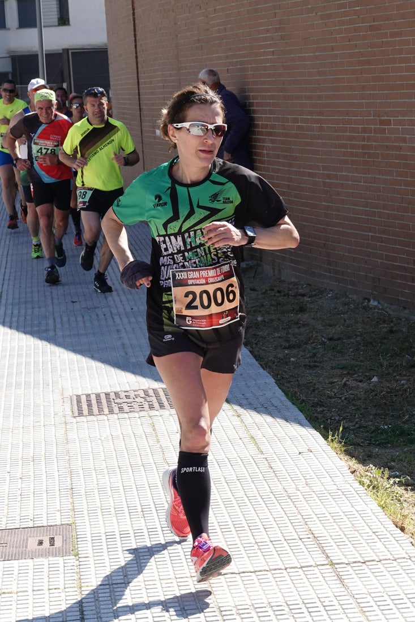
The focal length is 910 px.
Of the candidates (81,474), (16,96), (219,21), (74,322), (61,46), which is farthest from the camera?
(61,46)

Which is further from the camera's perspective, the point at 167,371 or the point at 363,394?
the point at 363,394

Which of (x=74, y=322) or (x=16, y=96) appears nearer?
(x=74, y=322)

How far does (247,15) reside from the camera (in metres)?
9.95

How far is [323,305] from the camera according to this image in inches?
336

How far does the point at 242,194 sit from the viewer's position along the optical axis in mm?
3875

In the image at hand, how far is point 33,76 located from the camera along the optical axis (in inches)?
1991

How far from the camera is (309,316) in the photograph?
27.2ft

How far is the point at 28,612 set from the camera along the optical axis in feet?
11.8

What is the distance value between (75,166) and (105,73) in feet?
126

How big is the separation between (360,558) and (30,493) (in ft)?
5.83

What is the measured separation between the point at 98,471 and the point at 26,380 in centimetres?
193

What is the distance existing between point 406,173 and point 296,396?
2.36 meters

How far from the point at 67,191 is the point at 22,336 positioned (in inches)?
110

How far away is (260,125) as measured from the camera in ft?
32.9

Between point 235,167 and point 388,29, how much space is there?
13.6 ft

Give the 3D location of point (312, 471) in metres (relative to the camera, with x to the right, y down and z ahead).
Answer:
(0.56, 0.85, 4.82)

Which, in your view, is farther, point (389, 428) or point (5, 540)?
point (389, 428)

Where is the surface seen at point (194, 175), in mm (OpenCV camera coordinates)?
(-55, -570, 3822)

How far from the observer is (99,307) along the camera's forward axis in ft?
29.5

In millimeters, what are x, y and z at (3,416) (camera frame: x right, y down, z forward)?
(-1337, 691, 5953)

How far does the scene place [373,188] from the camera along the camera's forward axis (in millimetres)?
7988

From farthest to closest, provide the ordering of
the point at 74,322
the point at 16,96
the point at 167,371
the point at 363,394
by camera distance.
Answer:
1. the point at 16,96
2. the point at 74,322
3. the point at 363,394
4. the point at 167,371
